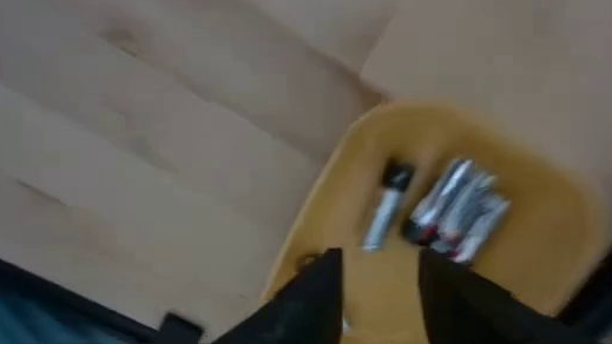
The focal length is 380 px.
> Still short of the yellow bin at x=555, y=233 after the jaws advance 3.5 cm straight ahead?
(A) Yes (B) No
A
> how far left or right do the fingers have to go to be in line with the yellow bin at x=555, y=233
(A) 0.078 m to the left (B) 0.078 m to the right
B
